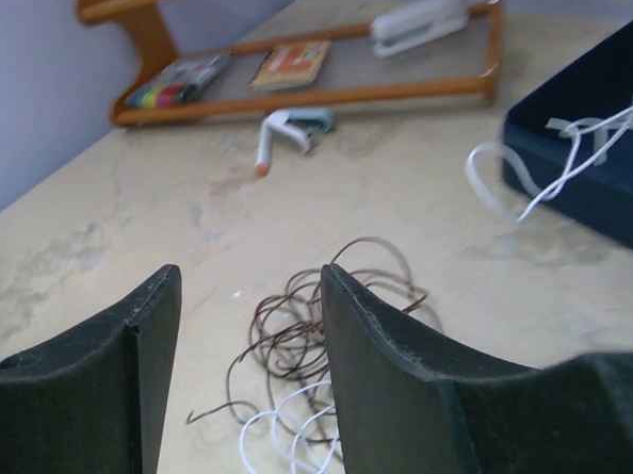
- Is the fingertip distance to the navy tray at (x=630, y=197) shorter than 4 inches?
- no
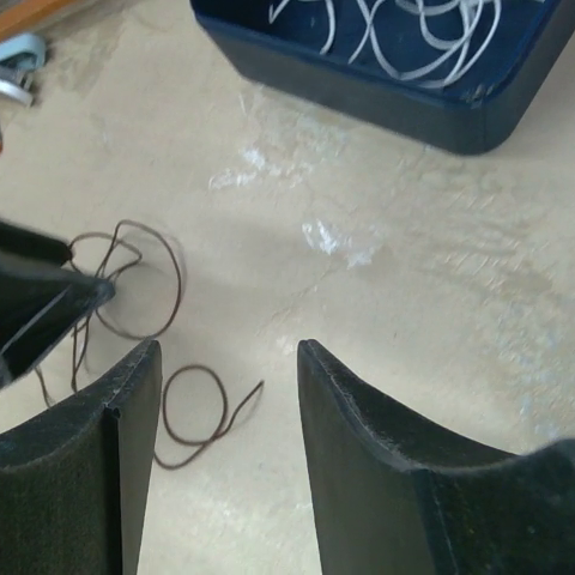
- Is the fingertip distance to the navy tray at (x=461, y=119) shorter than 4 inches?
- no
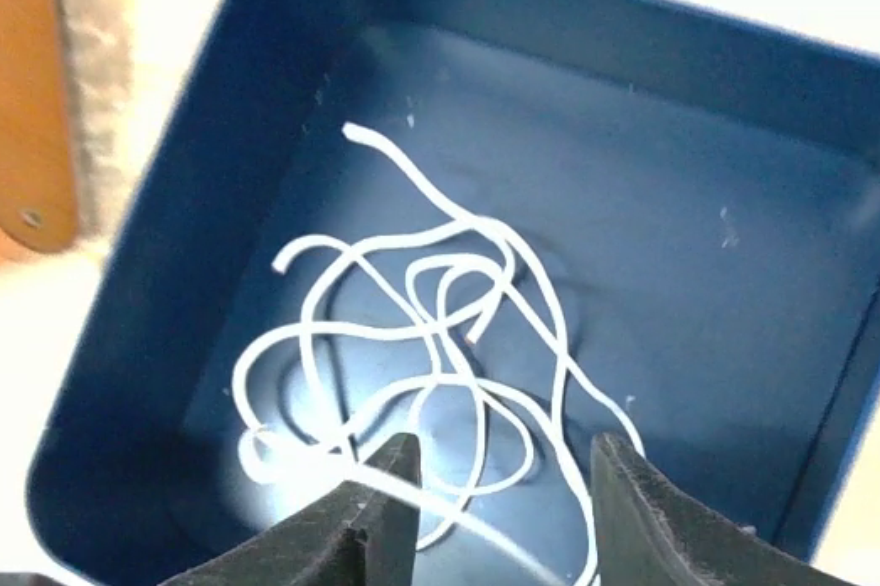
- Is the fingertip distance to the dark blue tray at (x=719, y=162) shorter than 2.1 inches?
- no
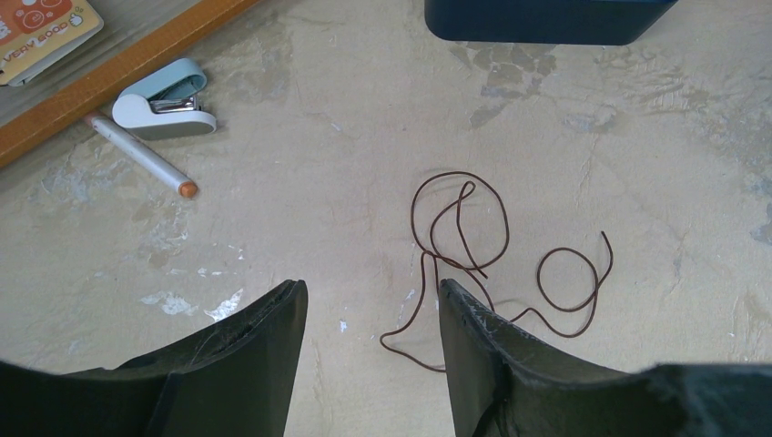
- Is the fingertip distance to the navy tray at (x=551, y=22) shorter than 20 inches?
- yes
